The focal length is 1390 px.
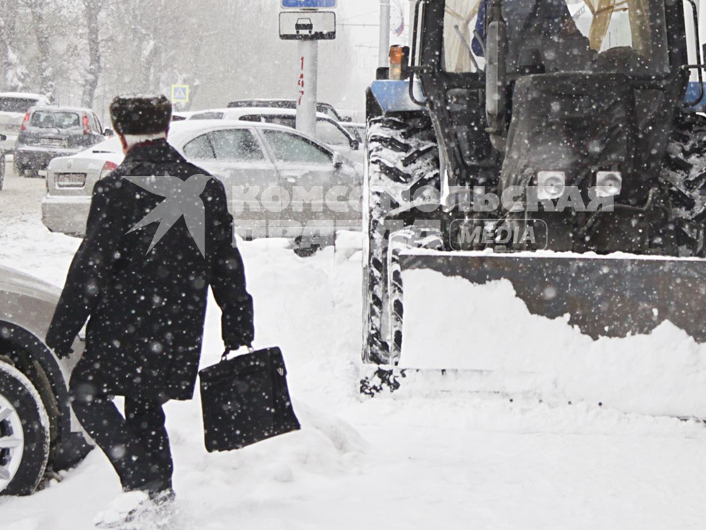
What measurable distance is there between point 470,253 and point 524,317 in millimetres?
437

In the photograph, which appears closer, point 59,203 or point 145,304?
point 145,304

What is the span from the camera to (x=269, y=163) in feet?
51.1

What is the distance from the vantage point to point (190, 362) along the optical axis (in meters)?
5.09

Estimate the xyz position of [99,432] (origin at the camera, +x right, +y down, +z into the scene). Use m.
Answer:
(-0.91, 0.60, 5.04)

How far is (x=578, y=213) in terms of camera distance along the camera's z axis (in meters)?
7.65

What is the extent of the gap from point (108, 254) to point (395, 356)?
8.81 ft

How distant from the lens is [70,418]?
5644 millimetres

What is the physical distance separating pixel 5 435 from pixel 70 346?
764 millimetres

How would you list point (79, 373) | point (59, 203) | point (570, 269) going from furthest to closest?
point (59, 203) > point (570, 269) > point (79, 373)

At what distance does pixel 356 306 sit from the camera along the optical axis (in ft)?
33.4

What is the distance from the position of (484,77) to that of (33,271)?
5927mm

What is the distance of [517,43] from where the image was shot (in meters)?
8.06

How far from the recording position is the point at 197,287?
5.11 metres

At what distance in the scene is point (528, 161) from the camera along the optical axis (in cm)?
747

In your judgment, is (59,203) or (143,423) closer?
(143,423)

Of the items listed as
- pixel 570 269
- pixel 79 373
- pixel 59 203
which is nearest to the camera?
pixel 79 373

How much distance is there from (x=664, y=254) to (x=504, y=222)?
0.96 meters

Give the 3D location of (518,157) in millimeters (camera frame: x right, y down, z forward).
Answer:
(898, -584, 7527)

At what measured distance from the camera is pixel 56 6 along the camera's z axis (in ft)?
189

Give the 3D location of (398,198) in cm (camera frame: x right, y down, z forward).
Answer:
(26, -38, 795)

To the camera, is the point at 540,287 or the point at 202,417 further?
the point at 540,287

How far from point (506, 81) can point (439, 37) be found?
2.06 feet
